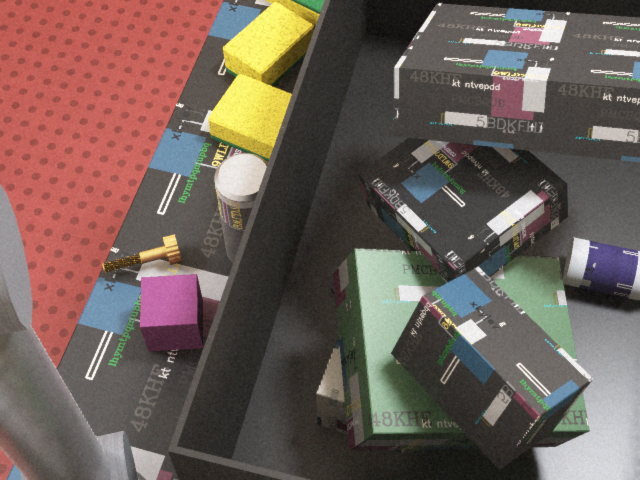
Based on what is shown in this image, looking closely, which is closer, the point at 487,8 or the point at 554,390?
the point at 554,390

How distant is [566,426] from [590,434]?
10.7 cm

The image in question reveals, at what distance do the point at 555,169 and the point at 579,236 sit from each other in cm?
8.4

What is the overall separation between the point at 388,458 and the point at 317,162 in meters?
0.31

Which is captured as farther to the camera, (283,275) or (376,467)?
(283,275)

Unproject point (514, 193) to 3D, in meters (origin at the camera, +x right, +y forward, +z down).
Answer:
(0.159, 0.879, -0.038)

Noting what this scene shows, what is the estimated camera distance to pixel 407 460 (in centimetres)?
96.3

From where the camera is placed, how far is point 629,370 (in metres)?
1.01

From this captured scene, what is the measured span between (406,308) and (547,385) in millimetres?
151

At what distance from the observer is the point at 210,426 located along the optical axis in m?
0.84

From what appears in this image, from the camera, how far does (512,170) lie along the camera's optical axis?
89.1cm

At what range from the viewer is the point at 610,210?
3.602 feet

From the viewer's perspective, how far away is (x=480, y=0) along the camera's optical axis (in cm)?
113.4

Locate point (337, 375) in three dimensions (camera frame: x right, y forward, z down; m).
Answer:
(0.015, 0.927, 0.117)

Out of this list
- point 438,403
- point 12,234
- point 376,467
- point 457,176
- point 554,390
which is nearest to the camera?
point 12,234

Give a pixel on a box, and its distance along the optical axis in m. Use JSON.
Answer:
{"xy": [464, 202], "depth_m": 0.885}

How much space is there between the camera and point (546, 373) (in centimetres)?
77.7

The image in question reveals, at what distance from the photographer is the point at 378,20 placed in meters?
1.20
